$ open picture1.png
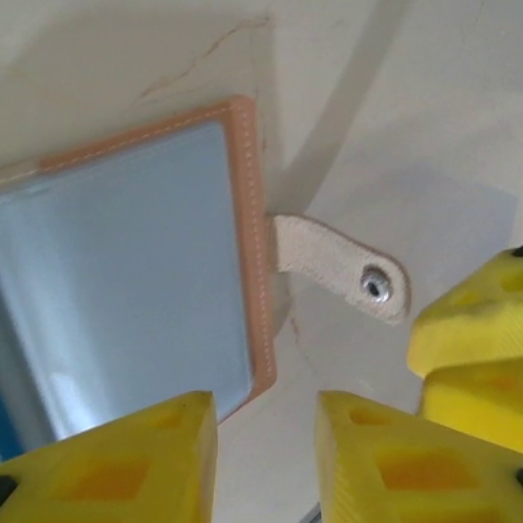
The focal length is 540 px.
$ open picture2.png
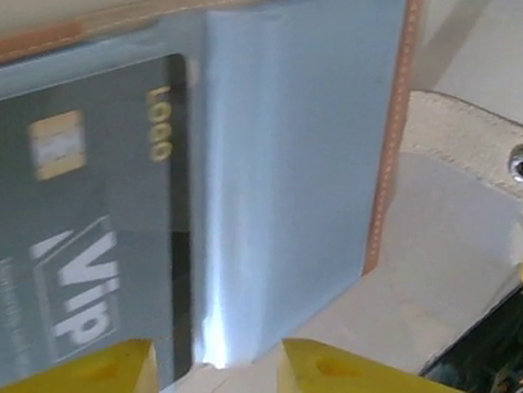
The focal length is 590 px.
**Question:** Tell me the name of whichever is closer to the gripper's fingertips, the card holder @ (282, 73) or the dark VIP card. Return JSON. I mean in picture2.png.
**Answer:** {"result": "dark VIP card"}

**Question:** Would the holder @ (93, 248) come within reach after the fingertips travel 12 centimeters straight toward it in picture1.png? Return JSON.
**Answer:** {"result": true}

